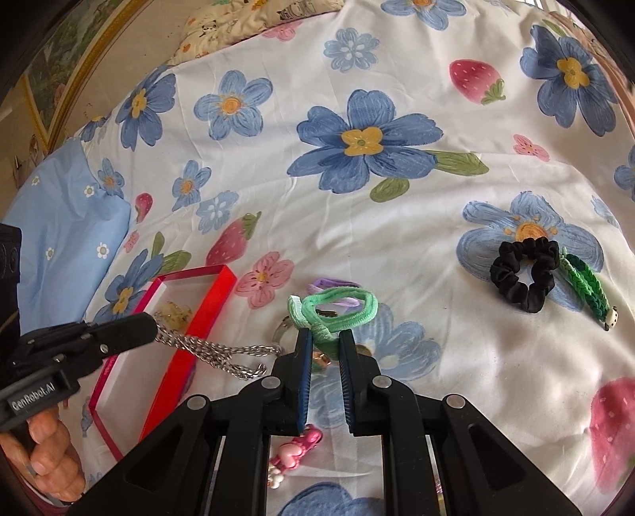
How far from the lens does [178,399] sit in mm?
198

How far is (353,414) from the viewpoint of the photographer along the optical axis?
69 mm

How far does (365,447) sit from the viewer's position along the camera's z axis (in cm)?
13.1

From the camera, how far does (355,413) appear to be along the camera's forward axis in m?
0.069

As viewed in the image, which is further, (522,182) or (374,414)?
(522,182)

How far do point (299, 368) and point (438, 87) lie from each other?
1.674ft

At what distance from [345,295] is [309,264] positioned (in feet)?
0.404

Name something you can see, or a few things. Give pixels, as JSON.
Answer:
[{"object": "green hair tie", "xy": [337, 308]}, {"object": "blue pillow", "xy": [64, 238]}]

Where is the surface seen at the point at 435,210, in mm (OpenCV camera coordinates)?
(127, -69, 248)

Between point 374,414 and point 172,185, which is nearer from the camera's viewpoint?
point 374,414

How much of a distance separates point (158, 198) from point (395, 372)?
722mm

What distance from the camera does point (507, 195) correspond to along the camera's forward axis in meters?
0.225

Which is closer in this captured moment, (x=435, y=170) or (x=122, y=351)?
(x=122, y=351)

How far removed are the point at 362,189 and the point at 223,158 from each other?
356 mm

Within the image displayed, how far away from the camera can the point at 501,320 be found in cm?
14.6

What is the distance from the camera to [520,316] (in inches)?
5.44

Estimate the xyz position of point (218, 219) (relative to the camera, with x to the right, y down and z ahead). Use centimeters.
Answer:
(-20.4, -10.4, 44.4)

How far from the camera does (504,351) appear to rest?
0.134 meters
